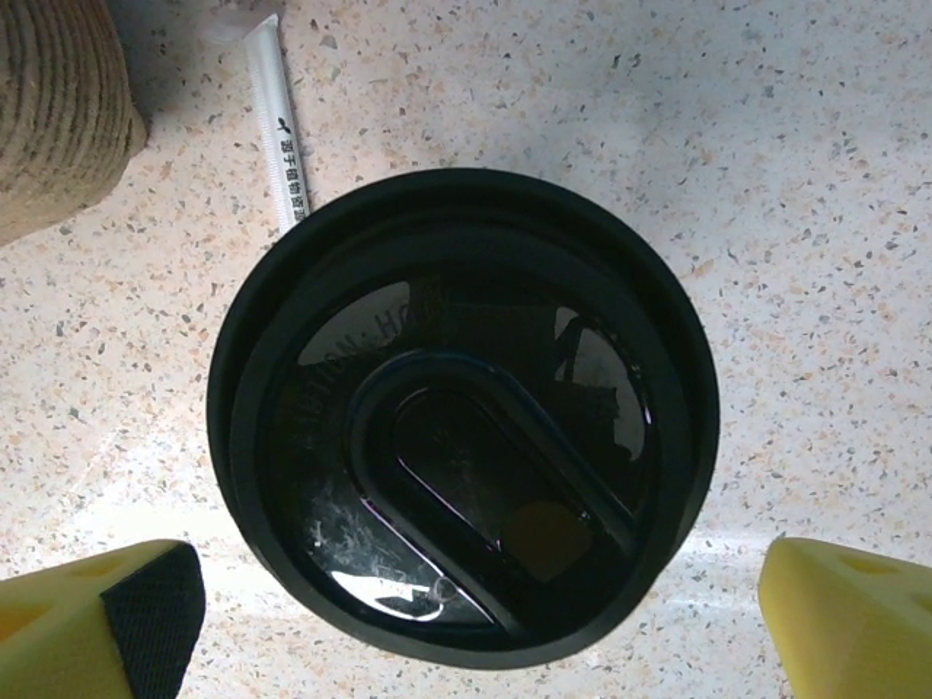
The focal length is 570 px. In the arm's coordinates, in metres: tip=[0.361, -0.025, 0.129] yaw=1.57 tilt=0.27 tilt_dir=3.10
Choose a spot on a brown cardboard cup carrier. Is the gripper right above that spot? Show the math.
Brown cardboard cup carrier: at (73, 130)
Where the gripper would land: (476, 567)
Offset right in the image ≈ -0.091 m
Offset up in the image ≈ 0.080 m
Image right, in the arm's axes = (cos(yaw), sin(yaw)) = (cos(1.57), sin(1.57)) = (0.001, 1.000)
Image up, in the arm's axes = (-sin(yaw), cos(yaw)) = (-1.000, 0.001)
Move = offset right × image right + offset up × image up = -0.091 × (0.001, 1.000) + 0.080 × (-1.000, 0.001) = (-0.080, -0.091) m
New position = tip + move = (0.361, -0.025) + (-0.080, -0.091) = (0.281, -0.116) m
Length of the move = √((-0.080)² + (-0.091)²) = 0.121 m
Lined up (within 0.02 m)? 0.121 ≥ 0.02, so no
